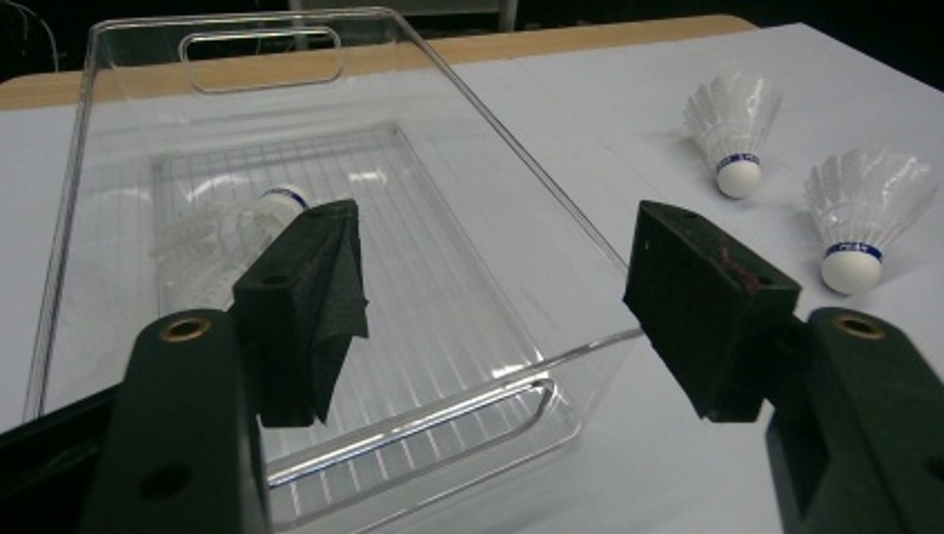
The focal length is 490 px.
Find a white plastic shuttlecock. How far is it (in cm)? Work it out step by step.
Location: (869, 185)
Endpoints: (822, 260), (894, 153)
Span in pixels = sqrt((894 - 822)**2 + (260 - 153)**2) = 129 px
Physical span ~ 7.0 cm
Depth = focal length * physical span / span in pixels = 490 * 7.0 / 129 = 26.6 cm
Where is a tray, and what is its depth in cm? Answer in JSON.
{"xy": [415, 161], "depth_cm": 31.6}
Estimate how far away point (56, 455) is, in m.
0.061
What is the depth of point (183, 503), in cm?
4.7
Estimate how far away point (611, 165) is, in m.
0.337
